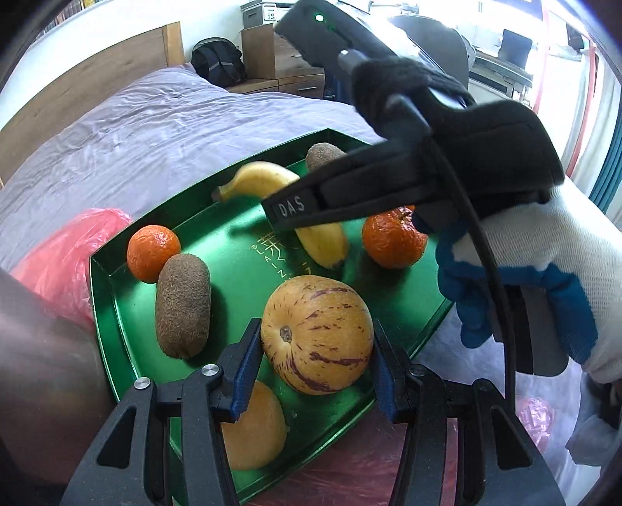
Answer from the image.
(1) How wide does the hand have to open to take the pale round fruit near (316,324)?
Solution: About 4.8 cm
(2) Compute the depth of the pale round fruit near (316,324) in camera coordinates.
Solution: About 8.5 cm
